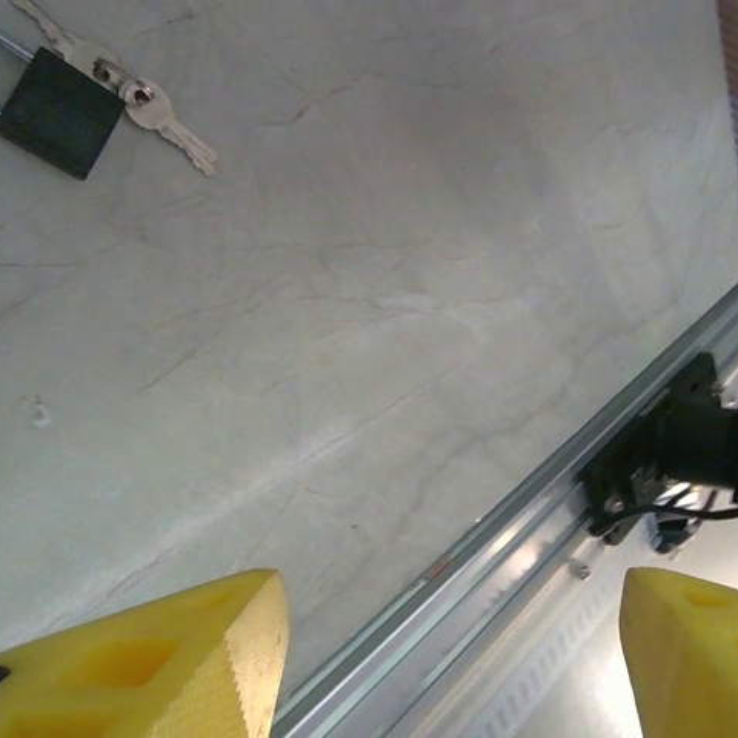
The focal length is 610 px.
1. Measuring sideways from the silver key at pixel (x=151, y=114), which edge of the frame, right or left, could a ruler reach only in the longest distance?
Right.
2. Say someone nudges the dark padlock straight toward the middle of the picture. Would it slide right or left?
Right.
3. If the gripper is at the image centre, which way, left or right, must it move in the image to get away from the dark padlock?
Right.
